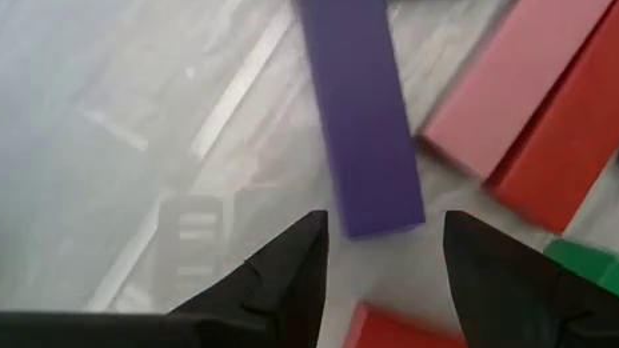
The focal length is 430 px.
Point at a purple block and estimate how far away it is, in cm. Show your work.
Pixel: (343, 6)
Opposite edges: (321, 114), (402, 98)
Span in the image = √((402 − 321)² + (114 − 98)²) = 83 px
Actual span ≈ 2.4 cm
Depth = focal length × actual span ÷ span in the image = 430 × 2.4 ÷ 83 = 12.4 cm
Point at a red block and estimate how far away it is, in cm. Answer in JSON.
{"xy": [540, 180], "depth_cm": 12.8}
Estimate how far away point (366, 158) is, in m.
0.125
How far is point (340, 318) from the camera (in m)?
0.139
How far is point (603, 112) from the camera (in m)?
0.129
